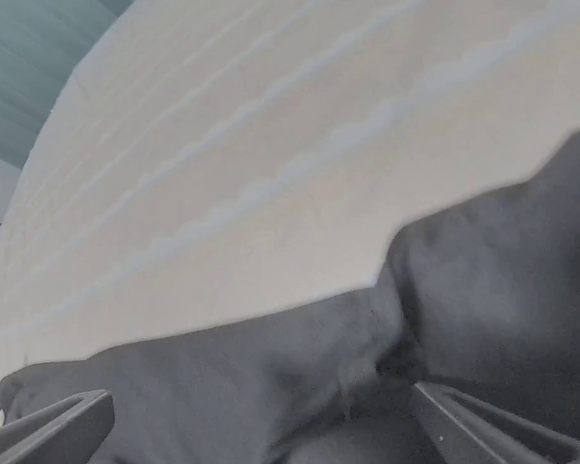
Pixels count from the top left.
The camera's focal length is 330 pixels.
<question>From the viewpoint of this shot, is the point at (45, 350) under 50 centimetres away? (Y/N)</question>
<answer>Y</answer>
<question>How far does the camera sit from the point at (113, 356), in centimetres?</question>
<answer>17.9 centimetres.</answer>
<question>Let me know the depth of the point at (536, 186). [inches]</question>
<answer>I'd say 3.8 inches.</answer>
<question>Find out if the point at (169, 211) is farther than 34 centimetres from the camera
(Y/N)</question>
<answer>N</answer>
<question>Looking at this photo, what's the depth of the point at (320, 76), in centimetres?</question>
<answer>Roughly 19.1 centimetres from the viewpoint.</answer>
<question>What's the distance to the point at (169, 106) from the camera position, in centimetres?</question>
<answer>Somewhere near 30.1 centimetres.</answer>
